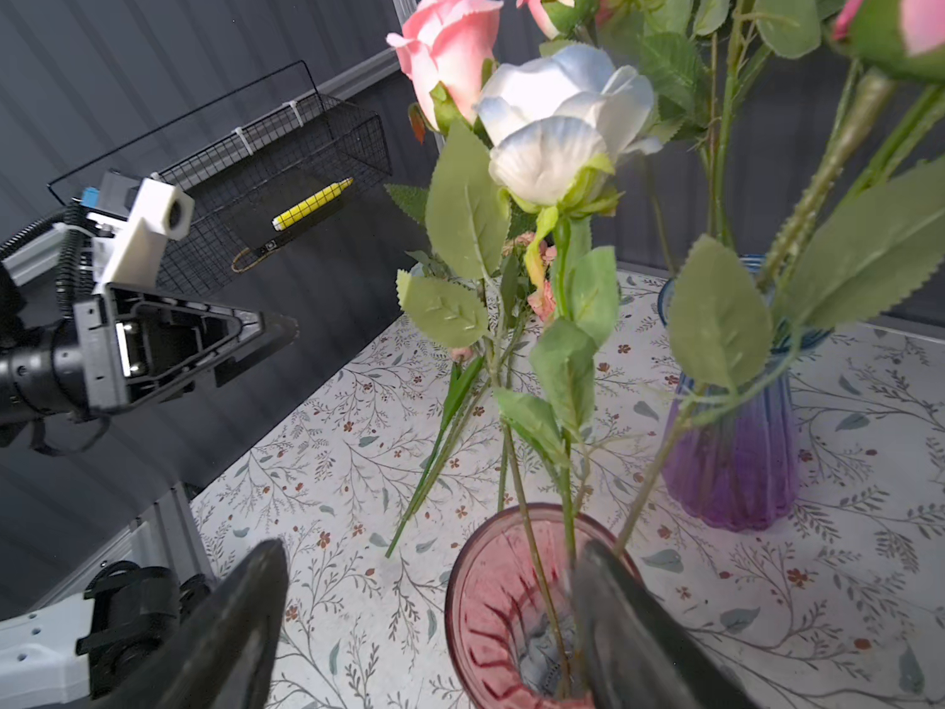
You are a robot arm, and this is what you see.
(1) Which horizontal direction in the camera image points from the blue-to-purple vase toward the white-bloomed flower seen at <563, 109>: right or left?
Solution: Left
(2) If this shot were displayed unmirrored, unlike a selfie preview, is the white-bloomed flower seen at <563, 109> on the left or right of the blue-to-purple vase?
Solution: Left
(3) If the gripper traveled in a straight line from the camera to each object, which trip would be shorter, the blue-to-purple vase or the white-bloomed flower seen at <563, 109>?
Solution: The white-bloomed flower
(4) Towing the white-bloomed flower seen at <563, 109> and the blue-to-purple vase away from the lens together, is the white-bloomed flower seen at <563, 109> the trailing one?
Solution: Yes
